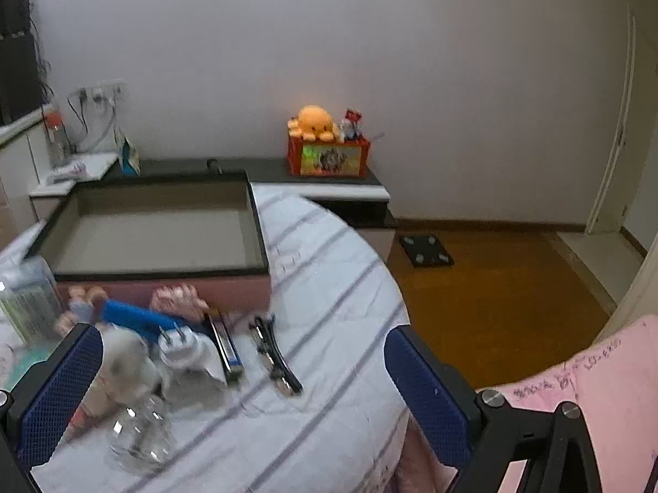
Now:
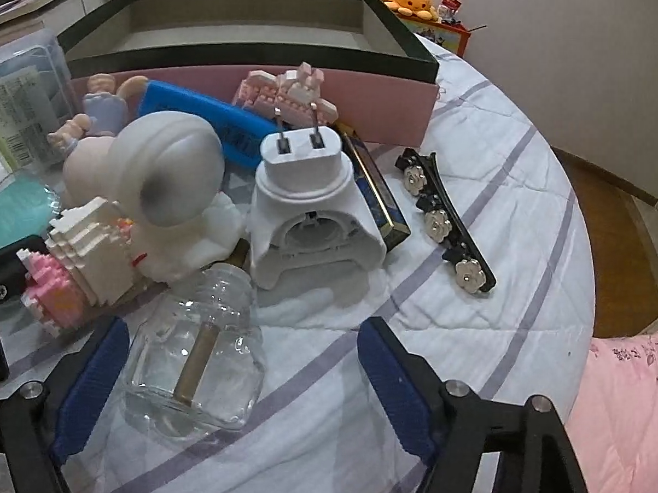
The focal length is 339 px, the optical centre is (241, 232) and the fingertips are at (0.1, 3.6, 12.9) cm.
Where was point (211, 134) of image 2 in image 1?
[137, 339]
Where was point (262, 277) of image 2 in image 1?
[170, 398]
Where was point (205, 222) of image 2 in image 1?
[140, 375]
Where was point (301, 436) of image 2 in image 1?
[197, 465]
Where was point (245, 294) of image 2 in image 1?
[162, 407]
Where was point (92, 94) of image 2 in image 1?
[73, 300]
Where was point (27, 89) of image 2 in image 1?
[36, 297]
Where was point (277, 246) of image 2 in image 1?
[176, 382]
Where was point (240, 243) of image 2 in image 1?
[157, 383]
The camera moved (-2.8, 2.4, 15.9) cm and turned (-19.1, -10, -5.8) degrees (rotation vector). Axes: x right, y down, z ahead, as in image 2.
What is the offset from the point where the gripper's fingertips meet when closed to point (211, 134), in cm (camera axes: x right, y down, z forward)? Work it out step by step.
In image 1: (137, 339)
Lens distortion: too large to triangulate
Estimated depth ~ 11.5 cm
Right of the camera ~ -1.1 cm
Down from the camera ~ -3.5 cm
Offset = (right, down, depth) - fingertips = (-1.1, -3.5, 11.5) - (0.1, 3.6, 12.9) = (-1.2, -7.1, -1.4) cm
Would the fingertips close on that exact spot? no
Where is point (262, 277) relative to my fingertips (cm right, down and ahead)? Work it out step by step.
In image 1: (170, 398)
Lens distortion: too large to triangulate
Estimated depth ~ 13.3 cm
Right of the camera = (x - centre x) * depth / focal length = (262 - 241) * 13.3 / 339 = 0.8 cm
Down from the camera = (y - centre y) * depth / focal length = (277 - 232) * 13.3 / 339 = 1.8 cm
Offset = (right, down, depth) - fingertips = (0.8, 1.8, 13.3) - (0.1, 3.6, 12.9) = (0.7, -1.8, 0.4) cm
Would the fingertips close on that exact spot? maybe
